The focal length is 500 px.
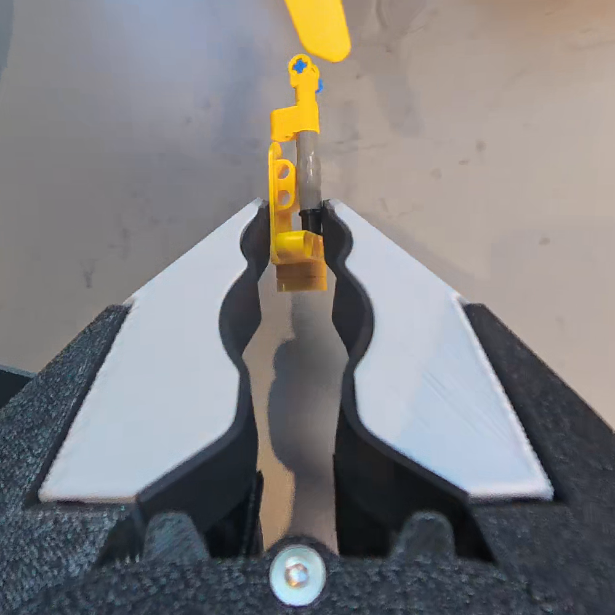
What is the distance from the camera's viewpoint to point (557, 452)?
0.07 m

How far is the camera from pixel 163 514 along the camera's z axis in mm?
63

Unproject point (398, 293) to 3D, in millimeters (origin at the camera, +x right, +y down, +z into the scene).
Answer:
(18, -3, 98)

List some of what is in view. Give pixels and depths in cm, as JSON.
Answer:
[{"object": "pale table", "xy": [608, 173], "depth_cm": 16.0}]

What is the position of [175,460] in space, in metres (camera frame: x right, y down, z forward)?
(-0.018, 0.020, 0.069)

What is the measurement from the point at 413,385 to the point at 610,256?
114 mm

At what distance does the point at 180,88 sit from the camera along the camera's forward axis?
20.3 centimetres

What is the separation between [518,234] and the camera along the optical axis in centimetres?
16.4

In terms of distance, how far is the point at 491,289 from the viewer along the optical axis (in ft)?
0.54

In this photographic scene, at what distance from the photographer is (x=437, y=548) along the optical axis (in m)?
0.06

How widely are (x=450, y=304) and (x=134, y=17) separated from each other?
208 mm

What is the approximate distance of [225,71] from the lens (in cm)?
19.9

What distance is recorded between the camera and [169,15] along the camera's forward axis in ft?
0.69
